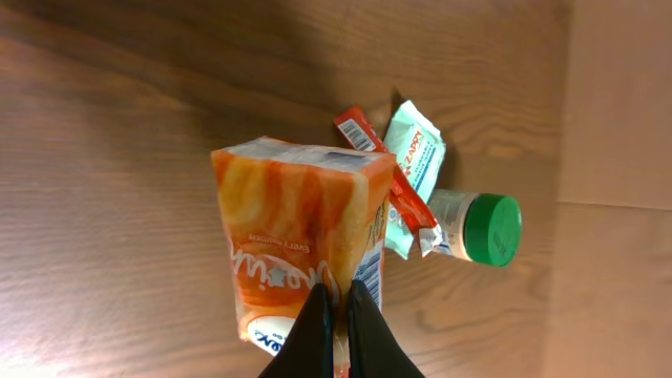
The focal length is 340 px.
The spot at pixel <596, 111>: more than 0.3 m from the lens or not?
Yes.

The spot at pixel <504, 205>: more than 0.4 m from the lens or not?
No.

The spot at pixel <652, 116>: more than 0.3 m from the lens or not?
Yes.

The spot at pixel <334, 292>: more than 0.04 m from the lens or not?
Yes.

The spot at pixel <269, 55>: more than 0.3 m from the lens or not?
No.

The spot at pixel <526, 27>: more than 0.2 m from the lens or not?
Yes.

